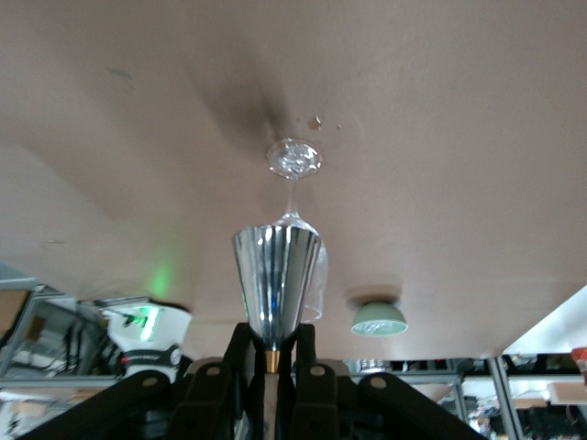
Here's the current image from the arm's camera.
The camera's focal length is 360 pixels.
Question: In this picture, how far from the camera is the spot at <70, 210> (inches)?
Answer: approximately 21.4 in

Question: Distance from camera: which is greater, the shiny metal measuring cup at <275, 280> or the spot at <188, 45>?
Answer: the spot at <188, 45>

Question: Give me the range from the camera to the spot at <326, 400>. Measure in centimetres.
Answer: approximately 9.9 cm

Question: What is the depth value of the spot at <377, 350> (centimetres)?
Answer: approximately 129.8 cm

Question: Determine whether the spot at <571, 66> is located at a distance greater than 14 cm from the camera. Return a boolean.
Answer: true

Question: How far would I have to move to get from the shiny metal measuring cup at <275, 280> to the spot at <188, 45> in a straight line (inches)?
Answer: approximately 10.6 in

